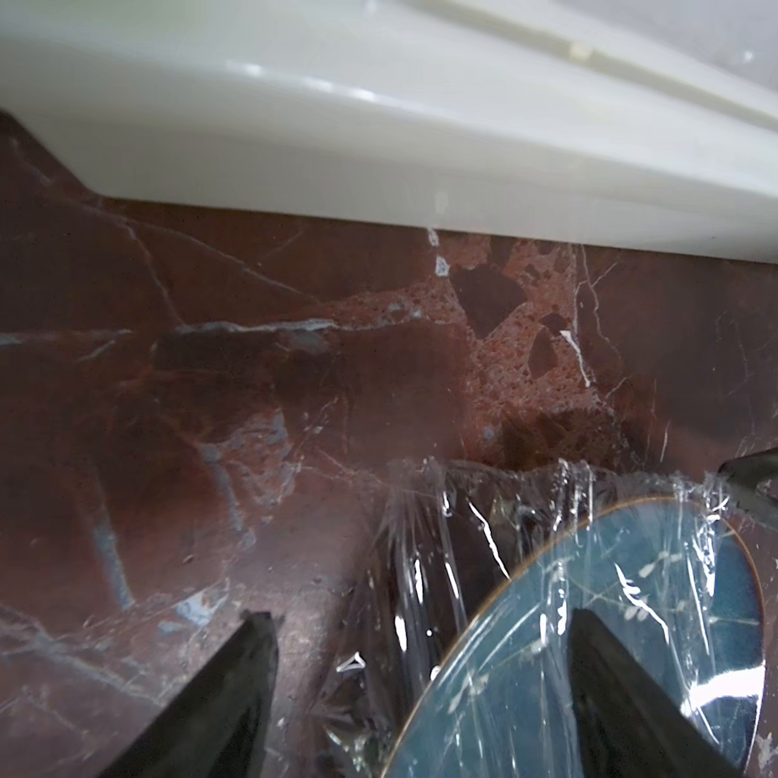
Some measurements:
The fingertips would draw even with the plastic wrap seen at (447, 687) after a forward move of two centimetres.
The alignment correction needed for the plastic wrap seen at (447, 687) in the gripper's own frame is one centimetre to the right and five centimetres down.
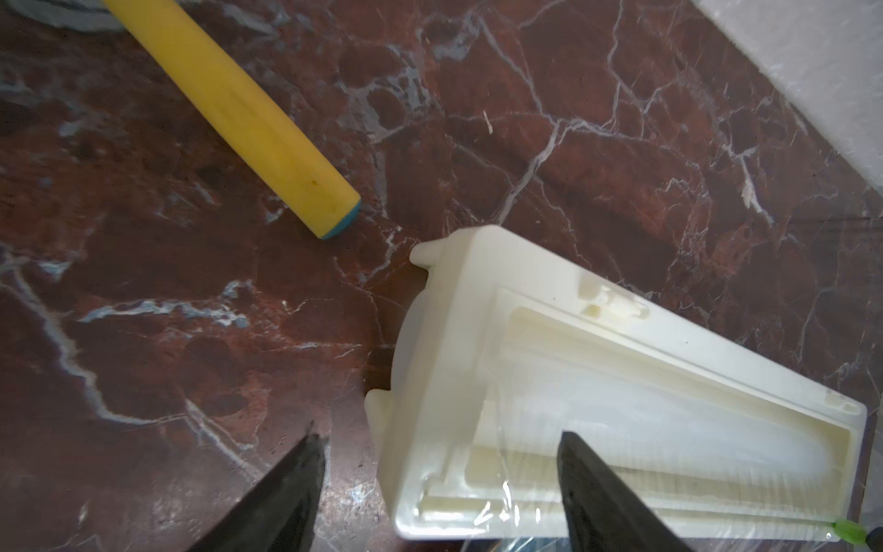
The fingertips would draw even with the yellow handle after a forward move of six centimetres.
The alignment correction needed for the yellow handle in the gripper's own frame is seven centimetres to the left and eight centimetres up.
